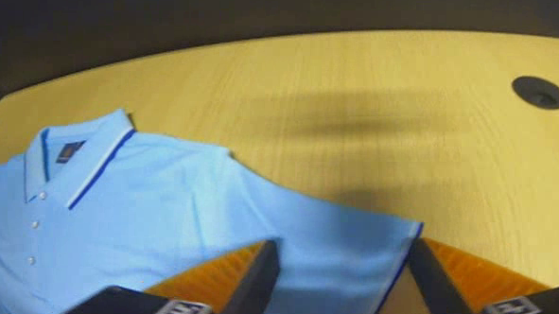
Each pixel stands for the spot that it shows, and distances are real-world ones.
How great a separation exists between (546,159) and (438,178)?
4.03 inches

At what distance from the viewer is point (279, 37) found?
0.366 meters

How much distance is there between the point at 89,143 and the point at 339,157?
10.18 inches

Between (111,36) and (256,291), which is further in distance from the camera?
(111,36)

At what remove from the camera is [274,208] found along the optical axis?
196mm

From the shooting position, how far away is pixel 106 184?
24.7cm

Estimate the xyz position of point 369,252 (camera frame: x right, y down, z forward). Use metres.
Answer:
(0.048, 0.062, 0.158)

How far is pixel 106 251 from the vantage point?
0.204 meters

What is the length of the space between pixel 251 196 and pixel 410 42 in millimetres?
278

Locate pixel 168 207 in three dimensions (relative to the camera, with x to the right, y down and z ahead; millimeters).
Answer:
(-86, 45, 220)

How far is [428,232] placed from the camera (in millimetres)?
171

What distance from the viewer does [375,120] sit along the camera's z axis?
0.804 ft

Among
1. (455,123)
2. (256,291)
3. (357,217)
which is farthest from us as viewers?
(455,123)

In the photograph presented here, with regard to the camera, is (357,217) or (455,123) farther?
(455,123)

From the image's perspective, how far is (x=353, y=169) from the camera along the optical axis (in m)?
0.218

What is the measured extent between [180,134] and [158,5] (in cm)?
18.9

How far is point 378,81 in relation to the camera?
10.88 inches

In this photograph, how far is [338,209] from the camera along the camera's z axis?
0.184m

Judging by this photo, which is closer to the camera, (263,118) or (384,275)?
(384,275)

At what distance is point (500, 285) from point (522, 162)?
159mm

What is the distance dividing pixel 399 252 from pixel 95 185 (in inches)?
10.30

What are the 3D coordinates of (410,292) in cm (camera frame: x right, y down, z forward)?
(6.6, 8.6, 13.8)

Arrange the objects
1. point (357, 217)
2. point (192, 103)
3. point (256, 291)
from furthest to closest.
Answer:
point (192, 103)
point (357, 217)
point (256, 291)
